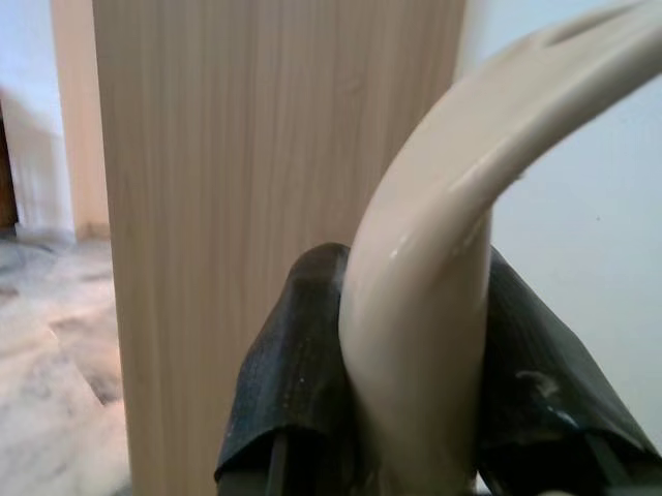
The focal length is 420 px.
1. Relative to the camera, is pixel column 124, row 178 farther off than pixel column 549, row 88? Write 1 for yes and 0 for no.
1
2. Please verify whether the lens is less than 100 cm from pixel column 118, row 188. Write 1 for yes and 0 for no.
1
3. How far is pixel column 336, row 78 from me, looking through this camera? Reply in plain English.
Along the camera's viewing axis, pixel column 336, row 78 is 52.2 cm out.
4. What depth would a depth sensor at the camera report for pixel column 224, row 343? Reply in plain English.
The z-distance from the camera to pixel column 224, row 343 is 66.0 cm.
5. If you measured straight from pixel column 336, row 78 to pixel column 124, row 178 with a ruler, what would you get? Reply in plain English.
Measured in 3D, the distance from pixel column 336, row 78 to pixel column 124, row 178 is 31.9 cm.
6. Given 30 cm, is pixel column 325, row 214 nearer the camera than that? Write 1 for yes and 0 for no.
0
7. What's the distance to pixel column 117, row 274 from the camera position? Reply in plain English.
From the viewpoint of this photo, pixel column 117, row 274 is 63.4 cm away.
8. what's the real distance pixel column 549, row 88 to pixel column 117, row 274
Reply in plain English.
Straight-line distance, pixel column 549, row 88 to pixel column 117, row 274: 67.5 cm.
